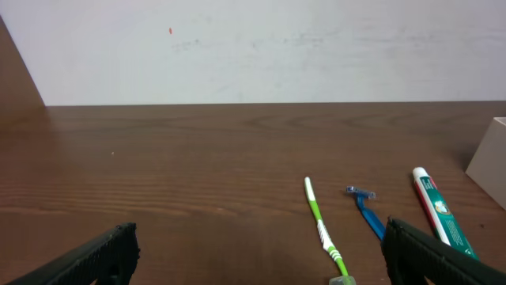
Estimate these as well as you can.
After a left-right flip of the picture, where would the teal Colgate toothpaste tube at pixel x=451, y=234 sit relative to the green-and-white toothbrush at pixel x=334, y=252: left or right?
left

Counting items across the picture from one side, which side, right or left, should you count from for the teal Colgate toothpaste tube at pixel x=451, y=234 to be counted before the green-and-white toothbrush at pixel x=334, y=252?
right

